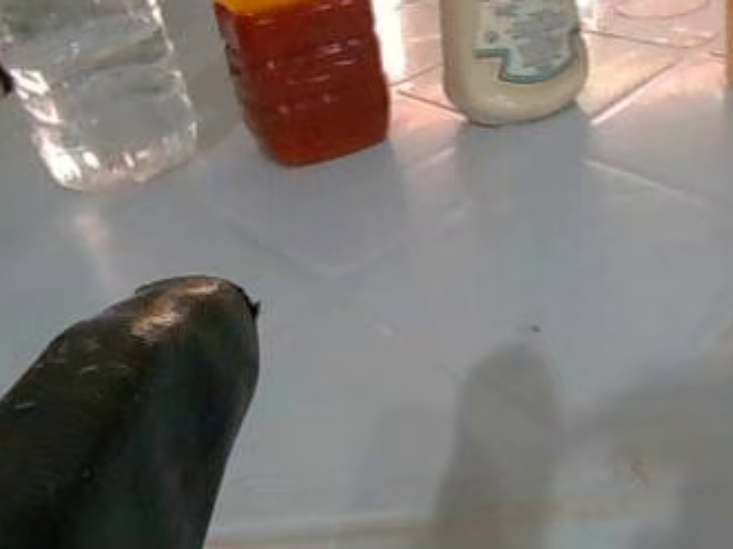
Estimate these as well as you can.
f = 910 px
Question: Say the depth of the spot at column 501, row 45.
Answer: 33.1 centimeters

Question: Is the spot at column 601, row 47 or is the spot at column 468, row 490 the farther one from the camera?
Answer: the spot at column 601, row 47

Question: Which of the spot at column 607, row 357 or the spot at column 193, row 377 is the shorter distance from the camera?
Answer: the spot at column 193, row 377

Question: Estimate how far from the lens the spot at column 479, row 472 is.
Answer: 18.8 centimeters

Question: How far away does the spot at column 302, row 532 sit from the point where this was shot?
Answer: 18.5 centimeters

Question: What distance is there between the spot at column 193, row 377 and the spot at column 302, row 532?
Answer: 10.4 centimeters

